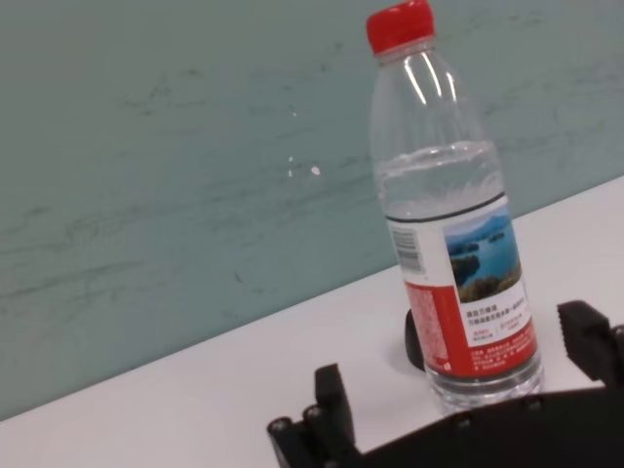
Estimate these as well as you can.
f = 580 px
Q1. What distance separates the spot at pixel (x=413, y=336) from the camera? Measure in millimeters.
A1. 401 millimeters

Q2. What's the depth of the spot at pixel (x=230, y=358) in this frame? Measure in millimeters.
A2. 507 millimeters

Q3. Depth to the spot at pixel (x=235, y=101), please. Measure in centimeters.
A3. 54.0 centimeters

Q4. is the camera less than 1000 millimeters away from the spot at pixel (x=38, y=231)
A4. Yes

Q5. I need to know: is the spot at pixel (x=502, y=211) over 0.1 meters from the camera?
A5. Yes

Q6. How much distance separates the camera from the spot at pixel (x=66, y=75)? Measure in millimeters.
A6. 487 millimeters

